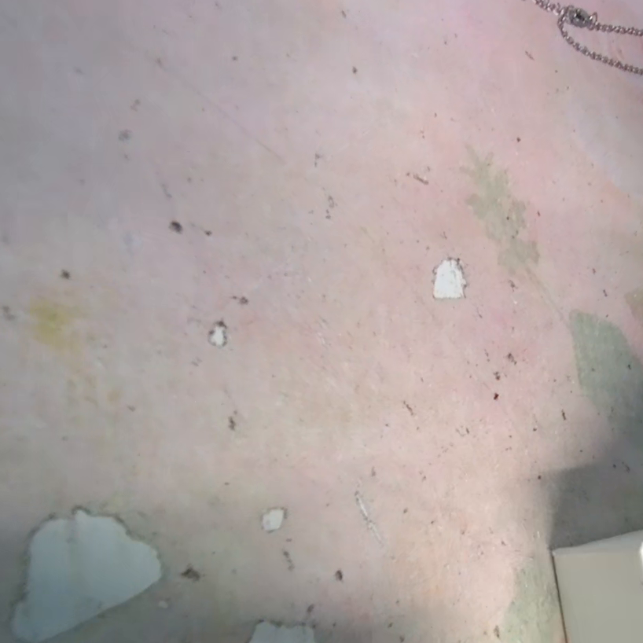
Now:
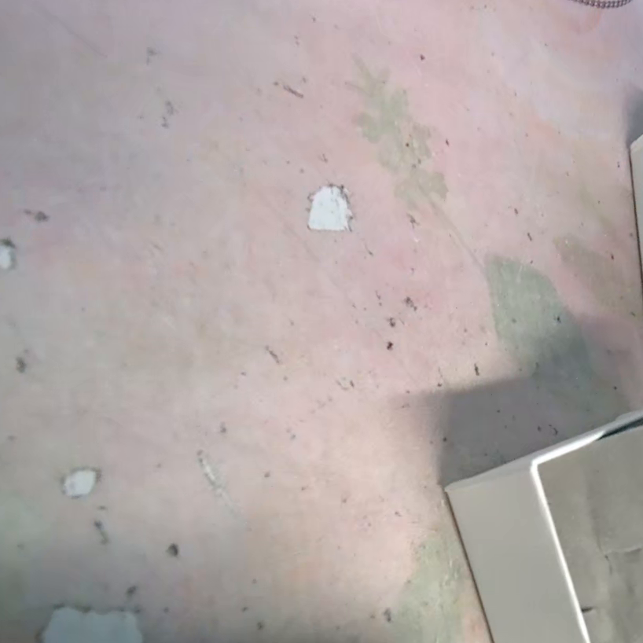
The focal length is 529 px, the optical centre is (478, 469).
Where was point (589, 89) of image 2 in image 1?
out of view
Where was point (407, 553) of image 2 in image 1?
[511, 578]
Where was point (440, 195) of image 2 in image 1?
[533, 261]
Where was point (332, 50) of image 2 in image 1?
[448, 140]
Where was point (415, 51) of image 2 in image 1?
[512, 134]
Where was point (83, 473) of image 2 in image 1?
[275, 512]
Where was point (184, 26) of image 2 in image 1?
[340, 131]
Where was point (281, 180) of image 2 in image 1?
[412, 257]
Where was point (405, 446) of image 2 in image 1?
[508, 484]
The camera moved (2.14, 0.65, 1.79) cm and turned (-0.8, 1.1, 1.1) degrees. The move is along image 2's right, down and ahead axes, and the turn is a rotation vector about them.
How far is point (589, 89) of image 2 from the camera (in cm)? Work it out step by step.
Match in image 1: out of view, so can't triangulate
Depth by eye ~ 17.9 cm
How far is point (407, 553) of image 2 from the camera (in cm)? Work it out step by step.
Match in image 1: (511, 578)
Lens distortion: small, but non-square pixels can throw off triangulation
Depth by eye ~ 11.4 cm
